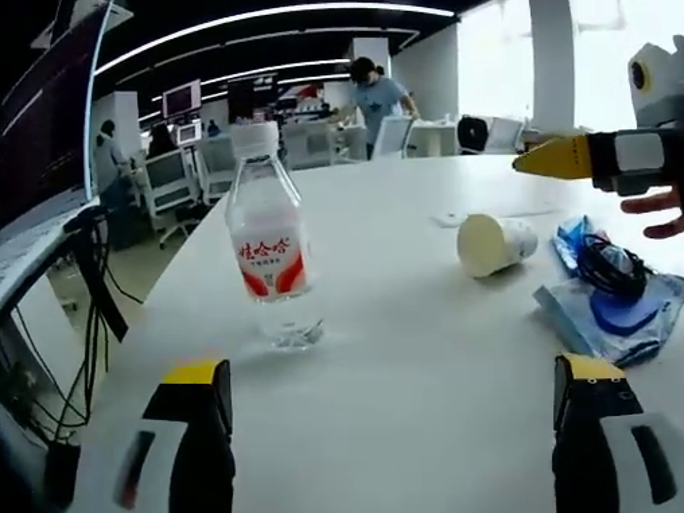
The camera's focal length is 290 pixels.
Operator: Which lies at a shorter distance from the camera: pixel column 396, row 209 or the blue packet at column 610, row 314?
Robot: blue packet at column 610, row 314
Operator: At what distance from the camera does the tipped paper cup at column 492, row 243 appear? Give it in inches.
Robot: 10.2
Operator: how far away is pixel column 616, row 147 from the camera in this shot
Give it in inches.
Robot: 3.7
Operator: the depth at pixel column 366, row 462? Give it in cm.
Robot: 14.0
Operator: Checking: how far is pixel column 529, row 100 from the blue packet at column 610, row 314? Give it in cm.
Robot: 356.0
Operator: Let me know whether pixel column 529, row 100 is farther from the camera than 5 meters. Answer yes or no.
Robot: No
